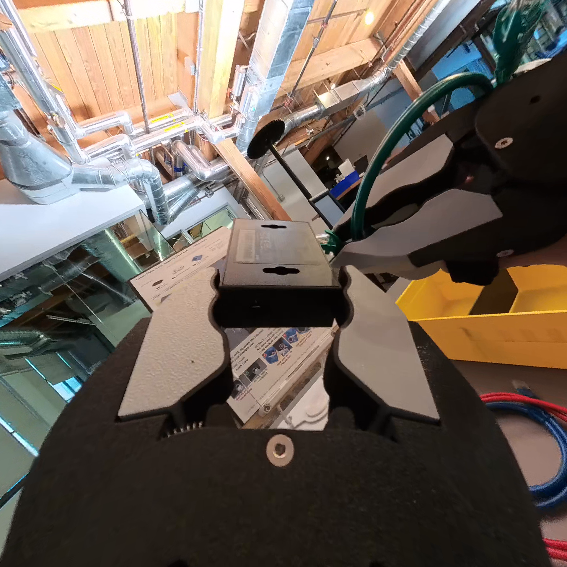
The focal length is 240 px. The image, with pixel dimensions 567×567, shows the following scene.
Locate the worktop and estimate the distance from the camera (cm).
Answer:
(521, 424), 28.5 cm

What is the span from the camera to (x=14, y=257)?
2.119 metres

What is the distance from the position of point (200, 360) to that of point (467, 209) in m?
0.135

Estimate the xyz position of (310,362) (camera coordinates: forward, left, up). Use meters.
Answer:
(0.455, -0.051, -0.150)

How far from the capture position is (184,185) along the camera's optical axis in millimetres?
3409

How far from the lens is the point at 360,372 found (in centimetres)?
7.0

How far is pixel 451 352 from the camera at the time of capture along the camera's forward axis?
41.3 cm

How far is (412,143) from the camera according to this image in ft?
0.492

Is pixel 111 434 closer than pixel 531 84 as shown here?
Yes

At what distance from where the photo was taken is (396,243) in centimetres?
13.3

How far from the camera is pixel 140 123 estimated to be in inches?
101.56

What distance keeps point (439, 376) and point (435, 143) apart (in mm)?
136

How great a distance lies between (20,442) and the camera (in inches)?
145.59

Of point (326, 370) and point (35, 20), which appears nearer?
point (326, 370)

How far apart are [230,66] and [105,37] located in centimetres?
107.3

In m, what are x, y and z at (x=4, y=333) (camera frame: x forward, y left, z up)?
(3.732, 4.376, -0.781)

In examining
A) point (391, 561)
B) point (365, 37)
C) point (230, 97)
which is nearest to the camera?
point (391, 561)

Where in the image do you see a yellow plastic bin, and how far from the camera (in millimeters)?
[491,324], 325 millimeters

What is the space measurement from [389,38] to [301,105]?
2.328 meters
